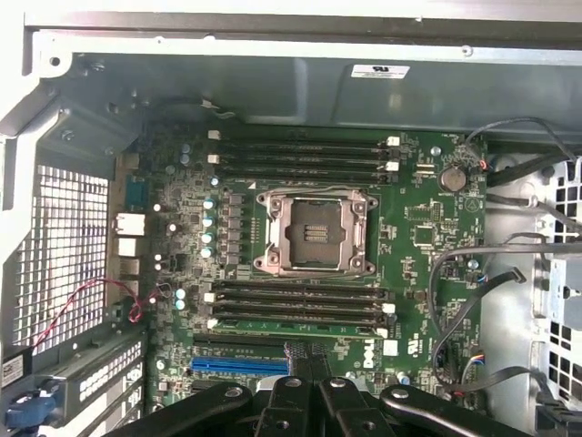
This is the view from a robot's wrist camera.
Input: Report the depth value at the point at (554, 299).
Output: 23.4 cm.
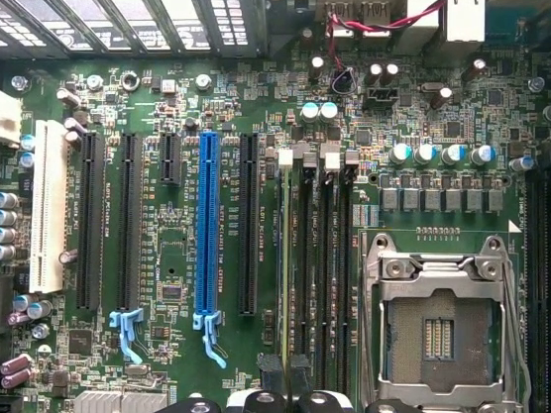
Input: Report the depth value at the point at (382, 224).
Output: 20.3 cm.
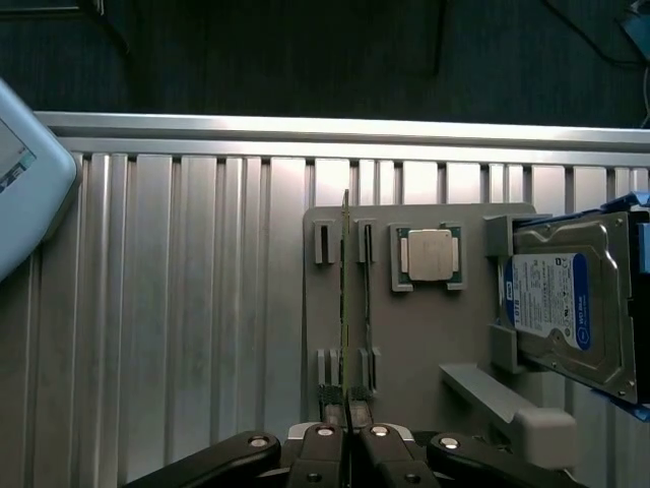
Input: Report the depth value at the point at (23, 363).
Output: 34.4 cm.
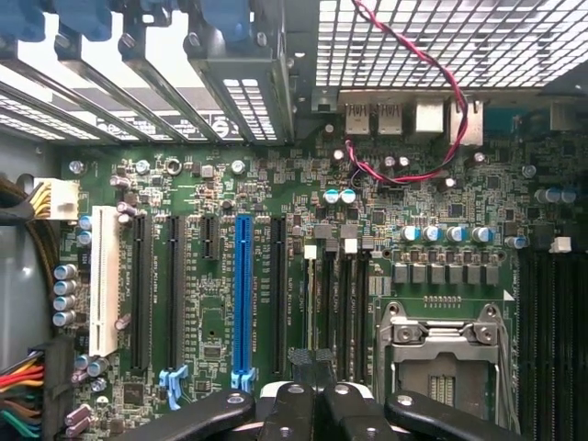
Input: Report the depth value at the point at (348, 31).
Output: 13.0 cm.
